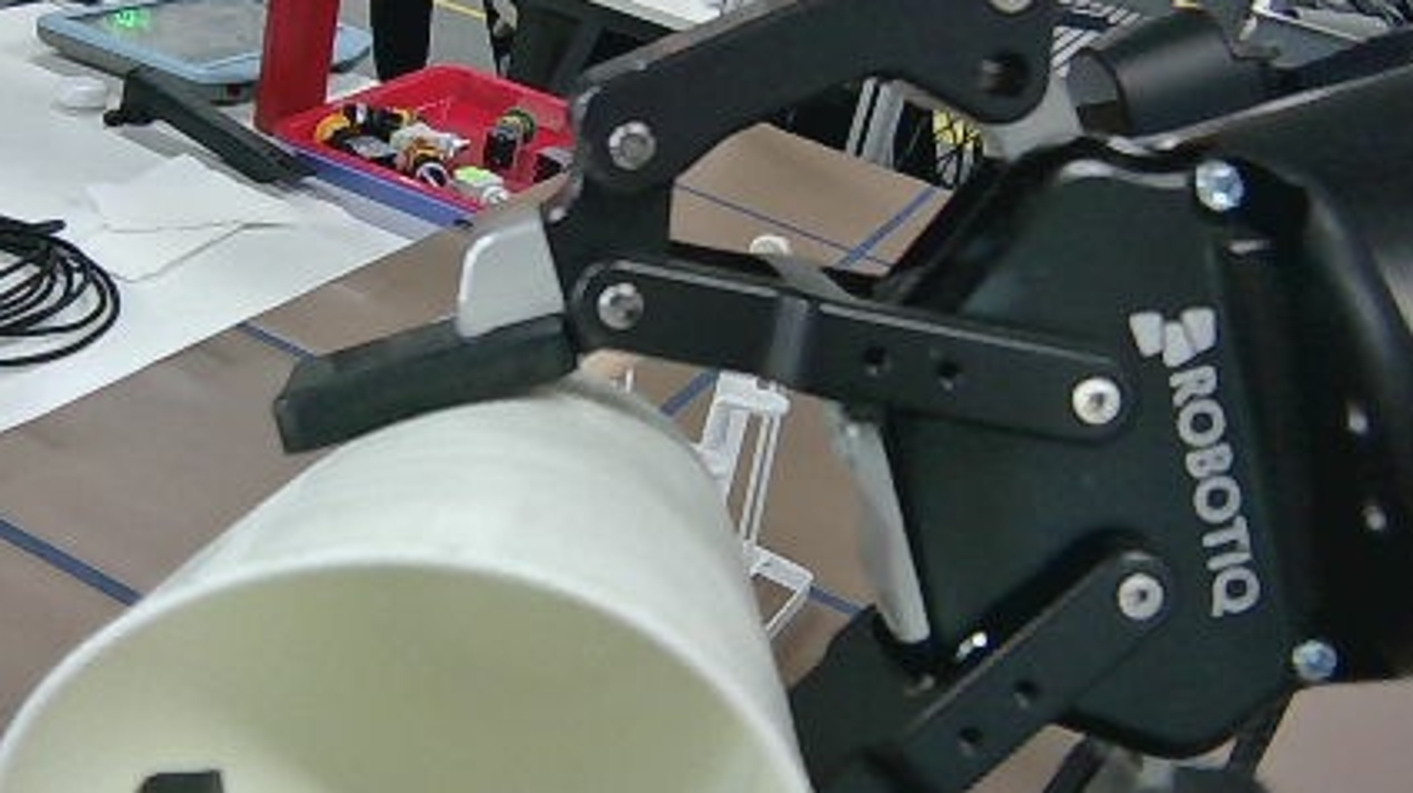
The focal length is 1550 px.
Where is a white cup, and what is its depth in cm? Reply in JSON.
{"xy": [468, 671], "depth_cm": 18.0}
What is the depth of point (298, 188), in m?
1.324
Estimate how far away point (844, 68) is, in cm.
18.2
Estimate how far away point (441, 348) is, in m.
0.185
